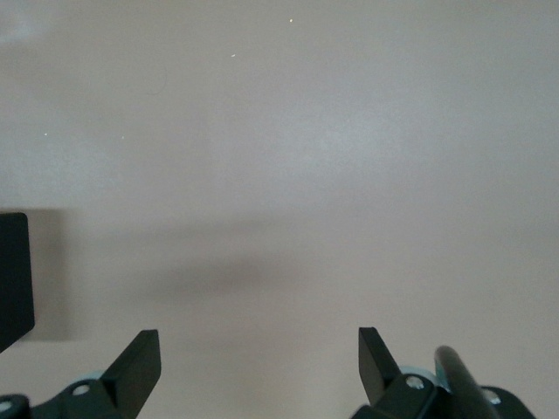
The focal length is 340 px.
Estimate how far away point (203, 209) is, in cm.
60.7
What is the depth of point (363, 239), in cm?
60.7
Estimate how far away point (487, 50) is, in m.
0.567
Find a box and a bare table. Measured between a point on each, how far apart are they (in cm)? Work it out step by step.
Box: pixel (15, 279), depth ≈ 57.2 cm
Bare table: pixel (288, 157), depth ≈ 59.4 cm
Offset across the image ≈ 51.4 cm
Depth offset = 59.4 - 57.2 = 2.2 cm
Distance = √(offset across the image² + depth offset²) = √(51.4² + 2.2²) = 51.4 cm
